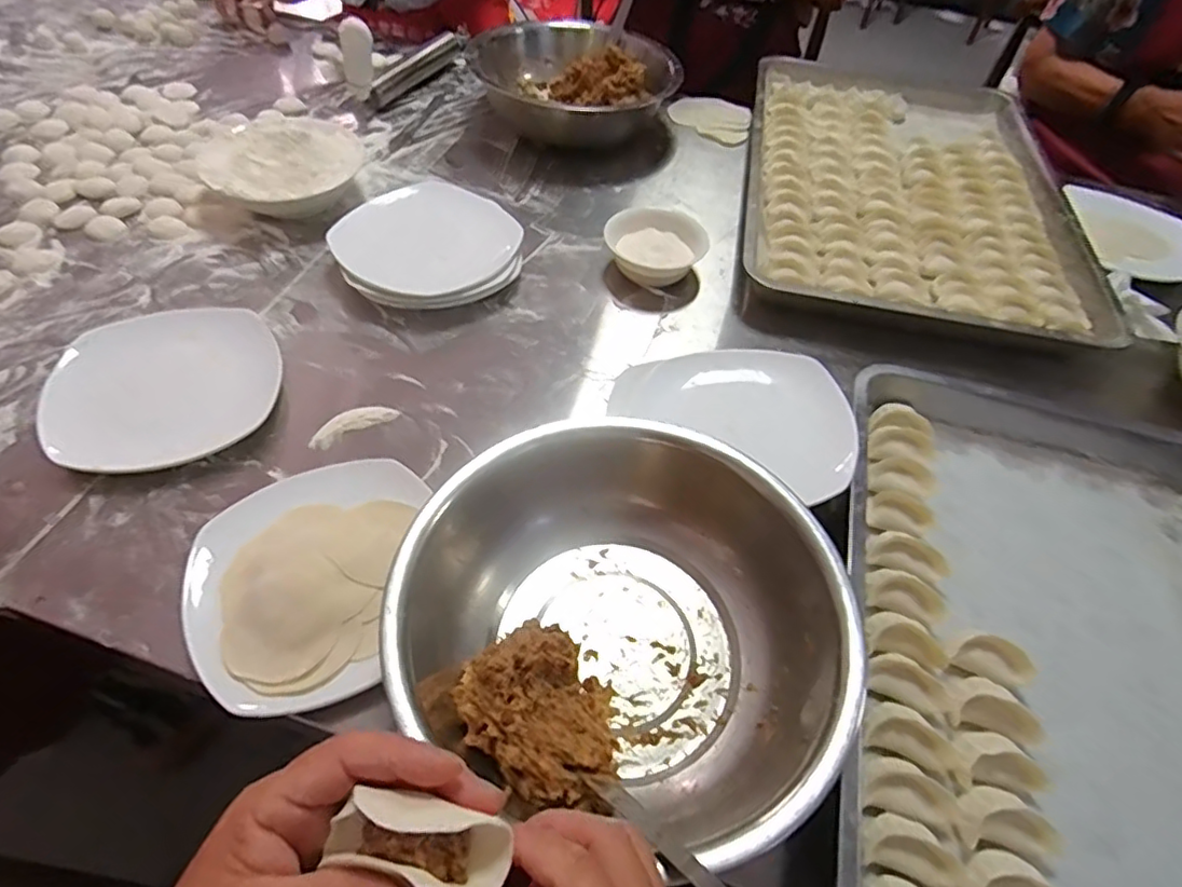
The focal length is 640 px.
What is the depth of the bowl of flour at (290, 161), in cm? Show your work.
Edges: (195, 168), (364, 160)
Actual size ~ 19.3 cm
Size in pixels = sqrt((364 - 195)**2 + (168 - 160)**2) = 169 px
Distance from the camera = focal length * actual size / size in pixels = 640 * 19.3 / 169 = 73.1 cm
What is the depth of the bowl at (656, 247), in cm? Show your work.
Edges: (604, 239), (709, 239)
Actual size ~ 11.7 cm
Size in pixels = 709 - 604 = 105 px
Distance from the camera = focal length * actual size / size in pixels = 640 * 11.7 / 105 = 71.3 cm
